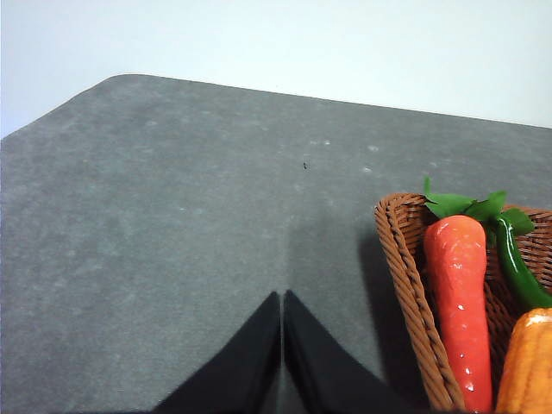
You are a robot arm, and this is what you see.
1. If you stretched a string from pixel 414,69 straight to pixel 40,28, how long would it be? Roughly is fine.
It comes to 26 in.
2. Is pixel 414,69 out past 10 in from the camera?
yes
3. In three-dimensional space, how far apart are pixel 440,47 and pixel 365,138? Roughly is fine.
About 9 in, straight-line.
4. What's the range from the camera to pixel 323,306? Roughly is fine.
That's 11 in.
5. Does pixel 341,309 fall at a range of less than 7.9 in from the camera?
no
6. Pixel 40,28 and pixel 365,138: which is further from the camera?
Pixel 40,28 is further.
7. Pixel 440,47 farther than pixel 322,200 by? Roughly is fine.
Pixel 440,47 is farther by 10 in.
